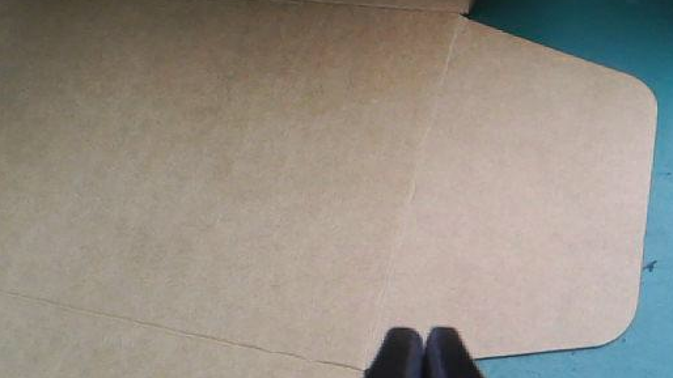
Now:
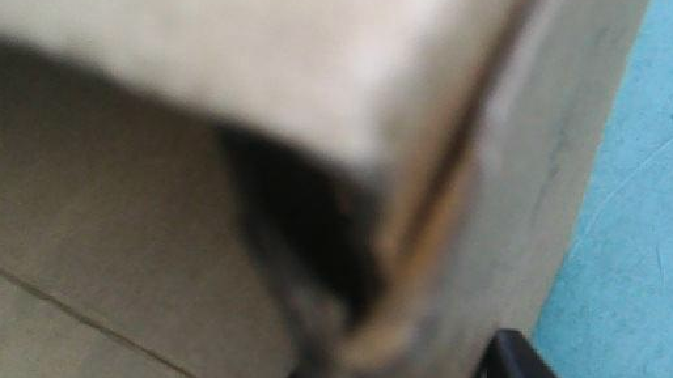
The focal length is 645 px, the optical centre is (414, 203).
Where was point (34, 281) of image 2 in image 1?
out of view
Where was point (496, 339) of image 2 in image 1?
on the gripper
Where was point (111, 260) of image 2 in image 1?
out of view
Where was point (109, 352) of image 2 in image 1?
out of view
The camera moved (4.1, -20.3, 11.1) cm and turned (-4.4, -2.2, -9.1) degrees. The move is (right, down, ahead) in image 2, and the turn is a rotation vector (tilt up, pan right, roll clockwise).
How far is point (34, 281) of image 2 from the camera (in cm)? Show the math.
Match in image 1: out of view, so can't triangulate
Depth by eye ≈ 24.3 cm
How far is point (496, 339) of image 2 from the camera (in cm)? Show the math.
Match in image 1: it moves with the camera, so can't triangulate
Depth by eye ≈ 11.3 cm
